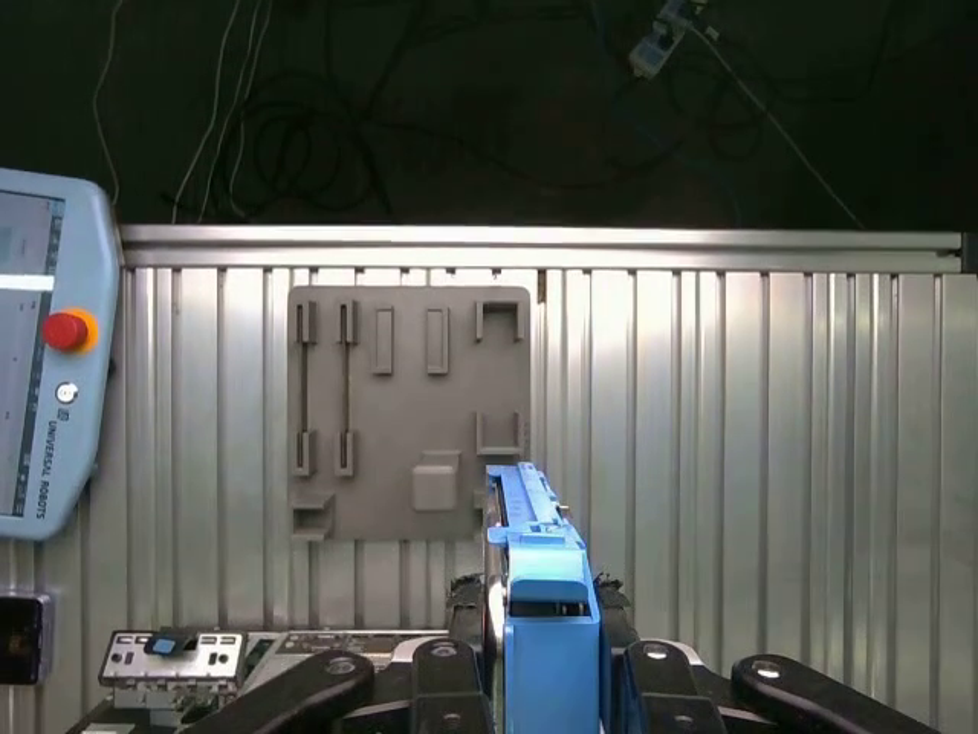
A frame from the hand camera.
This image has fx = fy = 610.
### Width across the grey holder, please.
Side to side, the width of the grey holder is about 20.5 centimetres.

